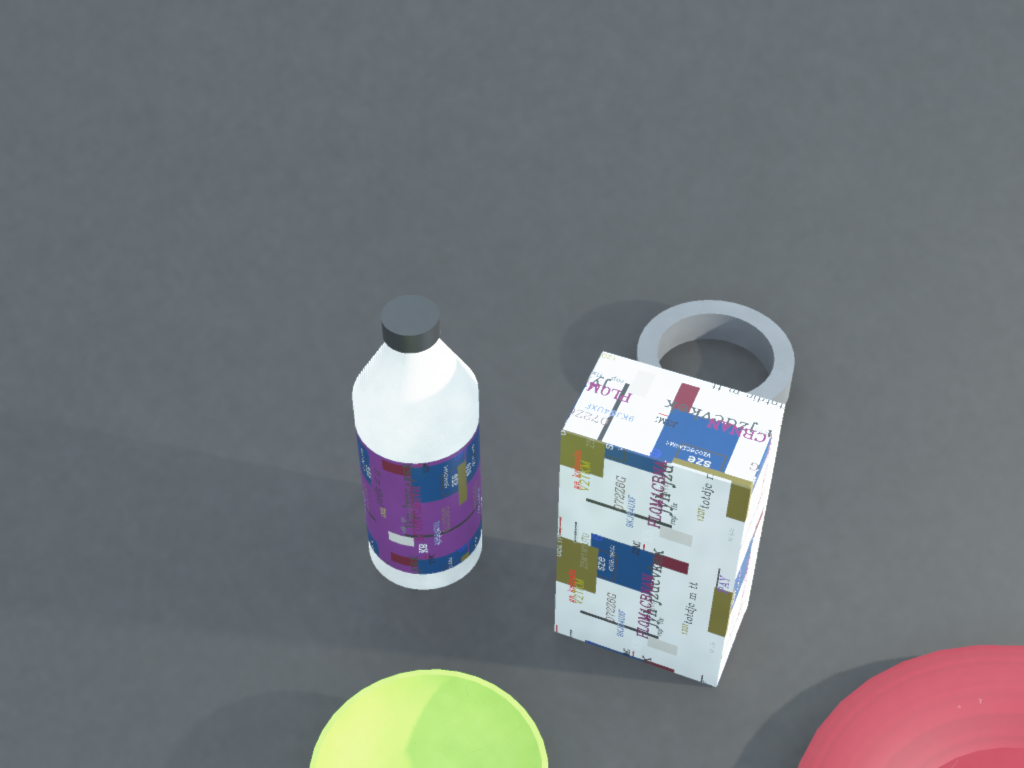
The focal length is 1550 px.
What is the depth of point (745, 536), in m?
0.778
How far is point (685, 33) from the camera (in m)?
1.301
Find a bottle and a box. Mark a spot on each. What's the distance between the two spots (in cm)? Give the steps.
Bottle: pixel (419, 451), depth ≈ 82.2 cm
Box: pixel (661, 514), depth ≈ 77.9 cm
Difference across the image ≈ 12.7 cm
Depth difference = 82.2 − 77.9 = 4.3 cm
Distance = √(difference across the image² + depth difference²) = √(12.7² + 4.3²) = 13.4 cm
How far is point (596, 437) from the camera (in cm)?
76.1
